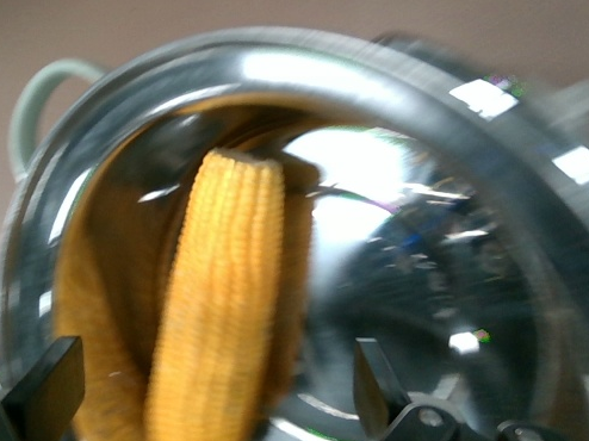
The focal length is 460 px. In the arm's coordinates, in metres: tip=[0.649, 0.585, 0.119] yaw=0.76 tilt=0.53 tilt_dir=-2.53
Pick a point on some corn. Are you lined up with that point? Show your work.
Corn: pixel (221, 302)
Going straight down, the gripper lands at: (313, 292)
Error right in the image ≈ -0.019 m
Error up in the image ≈ 0.007 m, ignoring height (the point only appears below the landing spot because of the viewpoint)
Image right, in the arm's axes = (cos(yaw), sin(yaw)) = (cos(0.76), sin(0.76)) = (0.725, 0.689)
Image up, in the arm's axes = (-sin(yaw), cos(yaw)) = (-0.689, 0.725)
Move = error right × image right + error up × image up = -0.019 × (0.725, 0.689) + 0.007 × (-0.689, 0.725) = (-0.019, -0.008) m
New position = tip + move = (0.649, 0.585) + (-0.019, -0.008) = (0.630, 0.577) m
Length of the move = √((-0.019)² + (-0.008)²) = 0.021 m
Lined up (within 0.02 m)? 0.021 ≥ 0.02, so no
